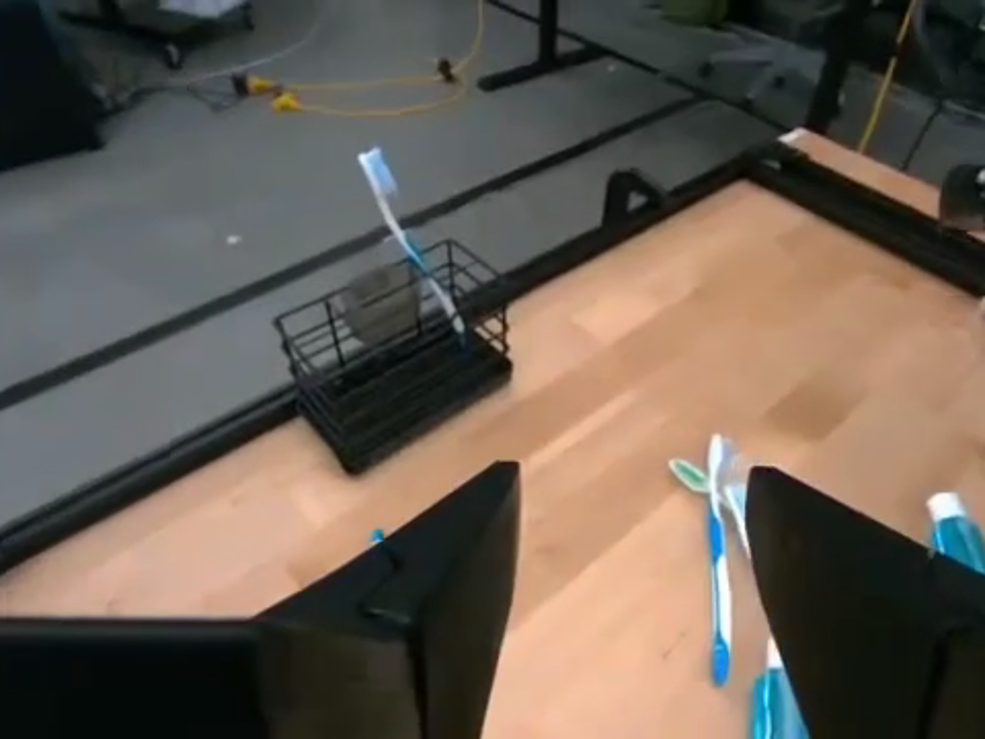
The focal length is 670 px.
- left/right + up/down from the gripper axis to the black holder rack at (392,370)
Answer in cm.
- Left 15.1 centimeters and down 11.9 centimeters
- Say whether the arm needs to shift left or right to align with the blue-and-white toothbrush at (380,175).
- Left
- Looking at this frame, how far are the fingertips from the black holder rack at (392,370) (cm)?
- 44.1 centimeters
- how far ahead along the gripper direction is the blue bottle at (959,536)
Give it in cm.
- 29.6 centimeters
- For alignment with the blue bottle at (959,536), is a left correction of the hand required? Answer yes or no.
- No
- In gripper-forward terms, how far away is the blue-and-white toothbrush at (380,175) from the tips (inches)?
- 14.6 inches
